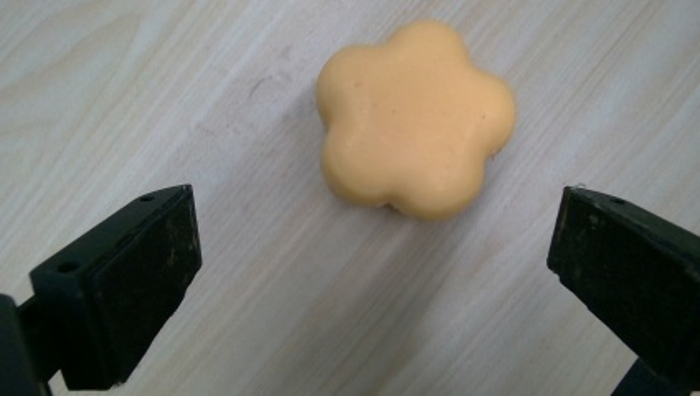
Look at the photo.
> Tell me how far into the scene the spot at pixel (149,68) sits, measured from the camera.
14.6 cm
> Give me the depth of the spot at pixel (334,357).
13.5 cm
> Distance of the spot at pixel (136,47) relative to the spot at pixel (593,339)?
21.5 cm
